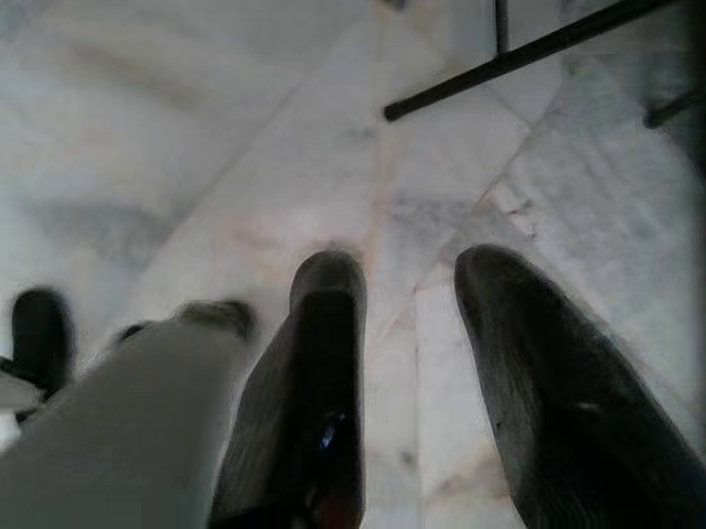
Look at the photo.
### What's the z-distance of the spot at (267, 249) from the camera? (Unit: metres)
Estimated at 0.601 m.

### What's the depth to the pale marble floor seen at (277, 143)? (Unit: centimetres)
62.1 cm from the camera.

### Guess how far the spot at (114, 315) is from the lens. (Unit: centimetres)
It's 59.1 cm away.

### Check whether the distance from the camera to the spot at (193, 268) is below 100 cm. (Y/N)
Y

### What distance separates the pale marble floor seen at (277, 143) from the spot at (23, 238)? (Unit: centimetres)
My estimate is 35.0 cm.

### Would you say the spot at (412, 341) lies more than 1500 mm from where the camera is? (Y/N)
N

